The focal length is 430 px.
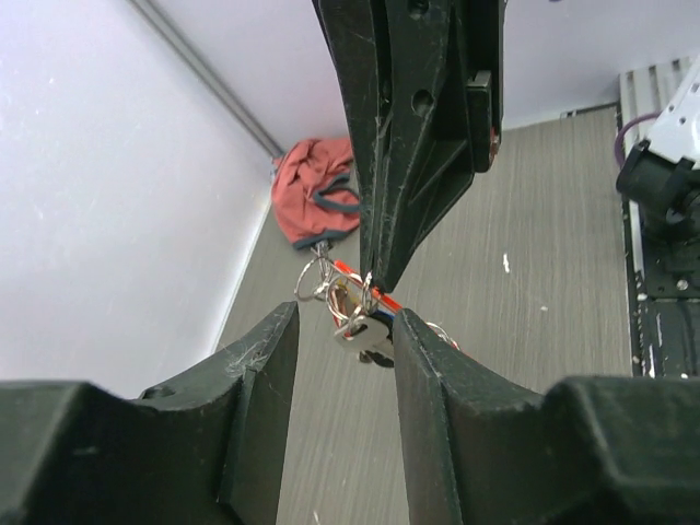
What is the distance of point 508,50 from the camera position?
706 millimetres

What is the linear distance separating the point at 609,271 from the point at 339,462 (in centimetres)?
44.7

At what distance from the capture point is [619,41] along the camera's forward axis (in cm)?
65.5

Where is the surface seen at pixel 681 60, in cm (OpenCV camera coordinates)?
(51.3, -31.5, 65.6)

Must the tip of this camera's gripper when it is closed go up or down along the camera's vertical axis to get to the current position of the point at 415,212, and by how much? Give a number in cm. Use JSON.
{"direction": "up", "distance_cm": 4.0}

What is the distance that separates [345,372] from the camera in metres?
0.674

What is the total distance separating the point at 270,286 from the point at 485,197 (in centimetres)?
44.2

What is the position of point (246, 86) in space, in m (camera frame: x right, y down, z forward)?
(-0.220, -0.377, 0.906)

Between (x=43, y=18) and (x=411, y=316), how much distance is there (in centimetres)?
81.2

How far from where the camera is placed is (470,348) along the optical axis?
1.948 ft

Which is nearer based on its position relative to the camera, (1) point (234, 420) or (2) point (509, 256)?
(1) point (234, 420)

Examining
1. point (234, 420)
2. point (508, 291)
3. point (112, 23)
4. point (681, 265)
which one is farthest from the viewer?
point (112, 23)

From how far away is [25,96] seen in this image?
623 mm

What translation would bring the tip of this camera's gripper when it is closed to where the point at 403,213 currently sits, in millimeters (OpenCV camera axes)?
(25, -38, 33)

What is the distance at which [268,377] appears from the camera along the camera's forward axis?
0.093 meters

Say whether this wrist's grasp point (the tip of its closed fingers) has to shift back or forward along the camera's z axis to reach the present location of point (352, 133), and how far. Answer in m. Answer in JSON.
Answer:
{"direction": "forward", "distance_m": 0.031}

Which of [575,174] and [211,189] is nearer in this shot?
[575,174]

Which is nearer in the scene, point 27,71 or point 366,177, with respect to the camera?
point 366,177

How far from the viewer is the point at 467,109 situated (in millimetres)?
187

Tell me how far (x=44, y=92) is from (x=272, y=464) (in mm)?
768

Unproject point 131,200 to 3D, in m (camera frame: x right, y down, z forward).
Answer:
(-0.386, -0.113, 0.752)

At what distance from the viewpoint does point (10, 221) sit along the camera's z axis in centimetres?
60.2

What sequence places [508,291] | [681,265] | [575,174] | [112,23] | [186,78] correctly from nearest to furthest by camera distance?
[681,265] < [508,291] < [575,174] < [112,23] < [186,78]

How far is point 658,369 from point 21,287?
83.3 centimetres

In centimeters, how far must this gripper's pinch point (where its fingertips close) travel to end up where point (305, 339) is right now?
63.1

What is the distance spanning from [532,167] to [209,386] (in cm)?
72.0

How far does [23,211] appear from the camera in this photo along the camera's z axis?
0.615m
